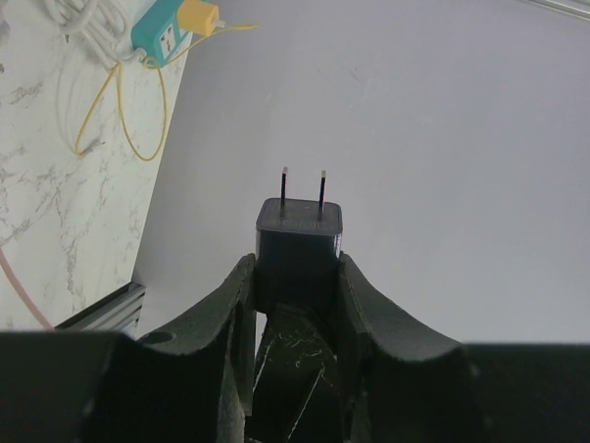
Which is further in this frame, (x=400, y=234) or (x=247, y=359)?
(x=400, y=234)

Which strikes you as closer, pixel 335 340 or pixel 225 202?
pixel 335 340

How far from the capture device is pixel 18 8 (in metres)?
0.313

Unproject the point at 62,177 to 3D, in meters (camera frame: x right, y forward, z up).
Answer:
(-0.262, 0.434, 0.049)

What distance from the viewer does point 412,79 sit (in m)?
0.673

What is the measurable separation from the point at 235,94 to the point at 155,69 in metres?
0.182

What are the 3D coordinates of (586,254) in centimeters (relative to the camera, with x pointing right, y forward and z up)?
(54.2, 69.8, -6.1)

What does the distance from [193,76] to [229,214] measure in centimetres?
26.2

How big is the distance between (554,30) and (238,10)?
547 millimetres

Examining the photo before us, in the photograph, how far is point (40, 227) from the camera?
1.399 ft

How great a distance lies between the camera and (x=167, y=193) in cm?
74.8

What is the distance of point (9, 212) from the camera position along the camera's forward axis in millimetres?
375

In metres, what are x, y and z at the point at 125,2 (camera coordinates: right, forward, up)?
(-0.195, 0.439, 0.253)

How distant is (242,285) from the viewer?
4.37 inches

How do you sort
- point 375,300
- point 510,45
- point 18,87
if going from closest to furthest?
point 375,300, point 18,87, point 510,45

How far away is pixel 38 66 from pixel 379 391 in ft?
1.363

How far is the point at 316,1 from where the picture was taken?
66.6 cm

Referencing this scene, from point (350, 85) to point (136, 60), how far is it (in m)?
0.362

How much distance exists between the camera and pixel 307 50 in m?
0.681

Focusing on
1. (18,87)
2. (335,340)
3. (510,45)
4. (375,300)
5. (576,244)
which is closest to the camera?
(375,300)

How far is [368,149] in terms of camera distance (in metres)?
0.701

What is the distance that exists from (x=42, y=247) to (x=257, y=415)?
15.57 inches

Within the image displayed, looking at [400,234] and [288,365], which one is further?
[400,234]
